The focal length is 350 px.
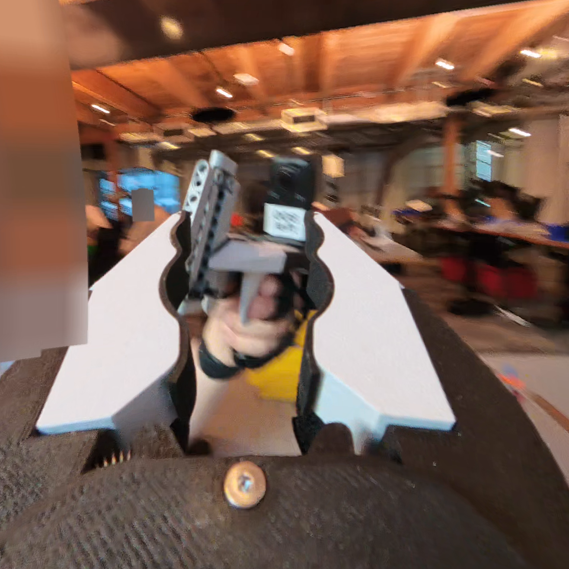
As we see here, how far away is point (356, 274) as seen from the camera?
3.91 inches

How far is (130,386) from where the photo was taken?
6.8 cm

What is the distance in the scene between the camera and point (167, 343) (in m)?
0.08

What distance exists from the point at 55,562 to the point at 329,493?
1.42 inches

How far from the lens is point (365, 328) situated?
8.4 centimetres

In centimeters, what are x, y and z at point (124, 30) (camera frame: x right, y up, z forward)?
(-138.7, 219.3, 263.2)

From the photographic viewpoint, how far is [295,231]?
334 millimetres

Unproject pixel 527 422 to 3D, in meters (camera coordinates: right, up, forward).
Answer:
(0.042, -0.024, 0.070)

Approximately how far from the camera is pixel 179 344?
0.08 metres

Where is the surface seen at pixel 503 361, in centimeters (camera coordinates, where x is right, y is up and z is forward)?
(44.3, -15.0, 79.3)

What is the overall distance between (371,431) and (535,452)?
2.6 centimetres

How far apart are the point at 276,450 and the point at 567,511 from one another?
515 mm

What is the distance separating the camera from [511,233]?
294.9 centimetres

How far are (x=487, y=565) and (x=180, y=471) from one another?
0.04 m

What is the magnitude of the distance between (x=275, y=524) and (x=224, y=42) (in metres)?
3.34

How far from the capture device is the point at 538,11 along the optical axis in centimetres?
408.0

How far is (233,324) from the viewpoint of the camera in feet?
1.00

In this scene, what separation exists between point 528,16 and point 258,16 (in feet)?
12.71
